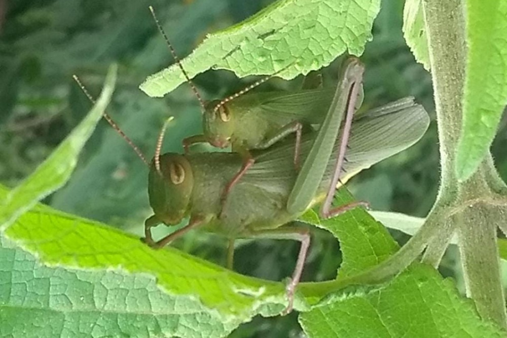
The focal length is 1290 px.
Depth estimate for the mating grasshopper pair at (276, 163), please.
It's roughly 25.8 centimetres from the lens.

